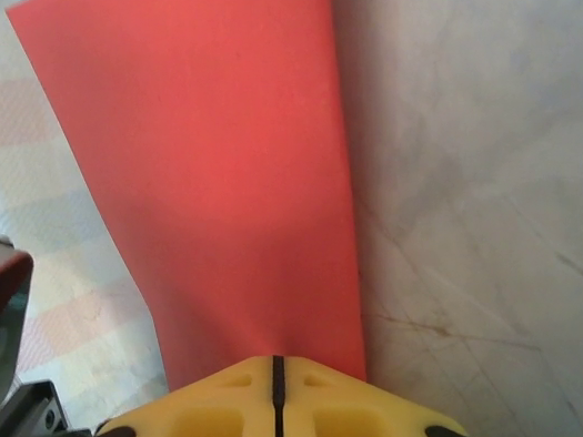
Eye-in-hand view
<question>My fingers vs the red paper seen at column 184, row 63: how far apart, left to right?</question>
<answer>Left by 20 millimetres</answer>
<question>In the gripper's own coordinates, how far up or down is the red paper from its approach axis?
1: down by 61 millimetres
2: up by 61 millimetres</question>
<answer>2</answer>
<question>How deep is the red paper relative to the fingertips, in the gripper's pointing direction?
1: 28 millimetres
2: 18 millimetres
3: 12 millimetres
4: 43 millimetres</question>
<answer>1</answer>
